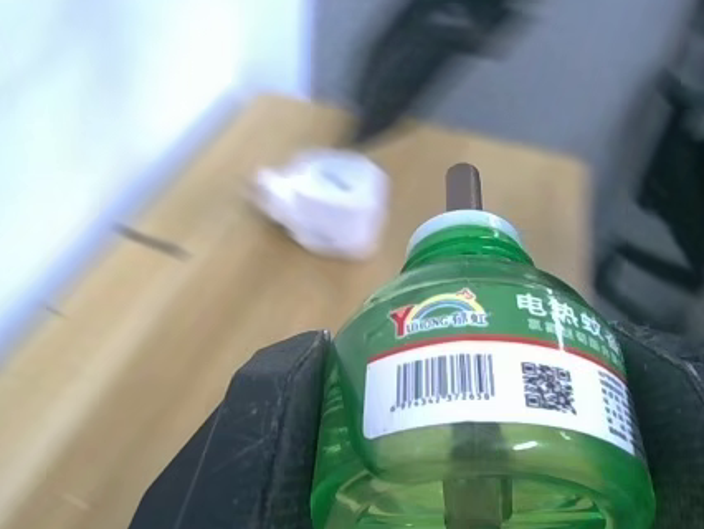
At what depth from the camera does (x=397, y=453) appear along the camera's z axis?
0.220 ft

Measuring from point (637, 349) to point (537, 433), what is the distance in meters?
0.022

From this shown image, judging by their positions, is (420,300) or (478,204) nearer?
(420,300)

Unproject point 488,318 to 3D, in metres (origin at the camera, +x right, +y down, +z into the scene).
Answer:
(0.016, 0.006, 0.073)

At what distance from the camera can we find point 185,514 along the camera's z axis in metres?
0.062

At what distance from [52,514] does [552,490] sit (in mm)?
258

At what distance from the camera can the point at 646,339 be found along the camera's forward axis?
0.255 feet

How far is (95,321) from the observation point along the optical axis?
0.356 meters

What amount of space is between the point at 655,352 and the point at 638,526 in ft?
0.066

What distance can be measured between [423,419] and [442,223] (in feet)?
0.152

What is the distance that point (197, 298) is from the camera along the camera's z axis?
0.366 m

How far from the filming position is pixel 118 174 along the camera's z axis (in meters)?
0.400

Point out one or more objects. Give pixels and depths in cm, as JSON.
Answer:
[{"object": "bottle", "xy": [483, 427], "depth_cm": 6.5}, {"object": "mosquito repellent heater", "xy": [326, 199], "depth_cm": 39.4}]

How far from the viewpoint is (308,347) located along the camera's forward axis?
0.084m

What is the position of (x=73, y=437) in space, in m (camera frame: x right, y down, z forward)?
(-0.123, 0.077, 0.296)

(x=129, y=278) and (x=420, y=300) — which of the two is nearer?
(x=420, y=300)

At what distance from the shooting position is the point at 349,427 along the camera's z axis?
7.4cm

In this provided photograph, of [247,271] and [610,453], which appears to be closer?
[610,453]
